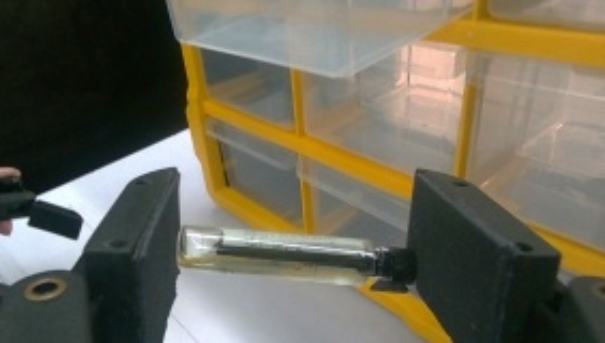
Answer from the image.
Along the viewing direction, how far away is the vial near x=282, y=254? I'd estimate 82 mm.
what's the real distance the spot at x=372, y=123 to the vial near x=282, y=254 Close to 218 mm.
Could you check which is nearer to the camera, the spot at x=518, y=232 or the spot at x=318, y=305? The spot at x=518, y=232, it seems.
